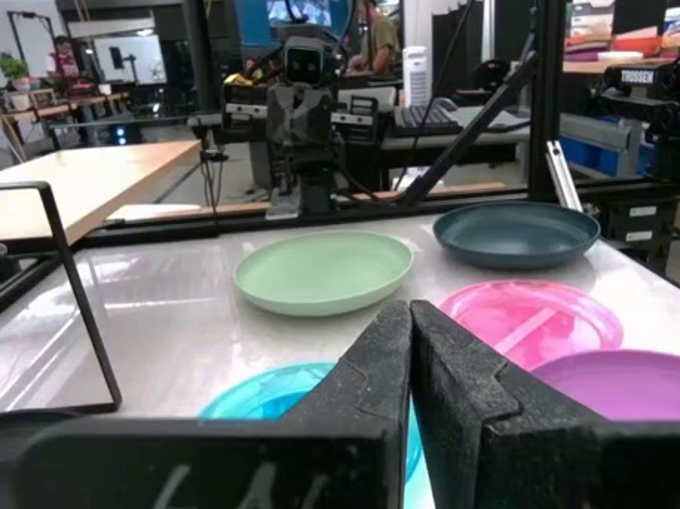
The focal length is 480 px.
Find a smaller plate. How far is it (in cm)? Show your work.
Position in the image: (322, 273)
Edges: (235, 273), (406, 273)
Apparent span = 406 - 235 = 171 px
Real span ~ 19.5 cm
Depth = focal length * real span / apparent span = 480 * 19.5 / 171 = 54.7 cm
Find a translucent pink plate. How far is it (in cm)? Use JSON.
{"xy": [536, 318], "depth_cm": 44.6}
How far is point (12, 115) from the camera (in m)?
3.445
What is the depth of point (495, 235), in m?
0.646
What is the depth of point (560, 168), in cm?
71.6
